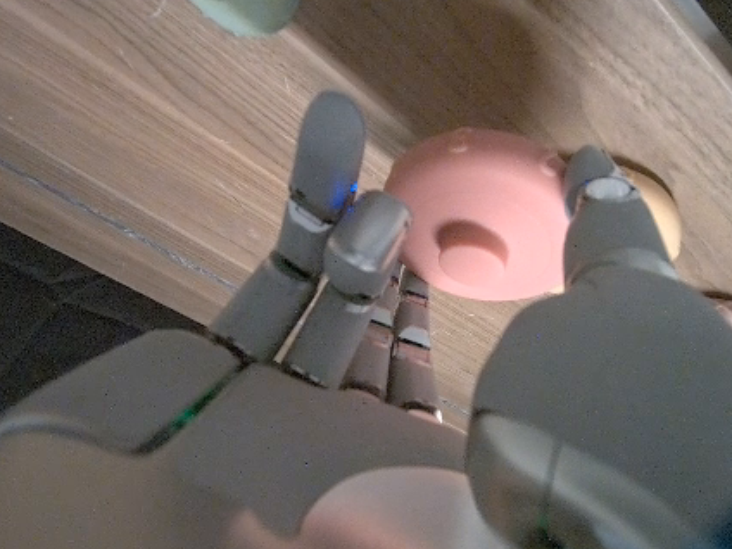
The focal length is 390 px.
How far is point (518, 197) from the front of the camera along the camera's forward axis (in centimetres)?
12.0

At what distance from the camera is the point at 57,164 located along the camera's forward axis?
0.41 meters

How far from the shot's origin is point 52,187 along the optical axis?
0.46 meters

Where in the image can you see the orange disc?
[653, 214]

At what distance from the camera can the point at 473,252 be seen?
0.13 metres

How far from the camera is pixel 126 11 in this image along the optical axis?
8.83 inches

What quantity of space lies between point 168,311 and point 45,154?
339 millimetres

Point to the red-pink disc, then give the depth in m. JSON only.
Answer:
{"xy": [482, 233], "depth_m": 0.130}

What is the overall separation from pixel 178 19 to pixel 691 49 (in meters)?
0.23

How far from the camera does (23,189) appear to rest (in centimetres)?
49.6

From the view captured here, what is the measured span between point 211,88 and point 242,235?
15.4cm

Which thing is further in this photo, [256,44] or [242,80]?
[242,80]

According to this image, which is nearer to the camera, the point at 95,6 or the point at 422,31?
the point at 422,31

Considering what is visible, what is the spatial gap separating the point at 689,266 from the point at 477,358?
22.5cm

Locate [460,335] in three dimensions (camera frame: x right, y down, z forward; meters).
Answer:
(0.096, 0.058, 0.377)

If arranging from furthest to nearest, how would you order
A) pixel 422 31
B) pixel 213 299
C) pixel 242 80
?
pixel 213 299 → pixel 242 80 → pixel 422 31

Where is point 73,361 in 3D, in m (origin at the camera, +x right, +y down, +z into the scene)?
(-0.441, 0.125, 0.620)

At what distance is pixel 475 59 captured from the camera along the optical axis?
0.17 metres

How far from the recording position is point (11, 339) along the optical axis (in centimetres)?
60.6
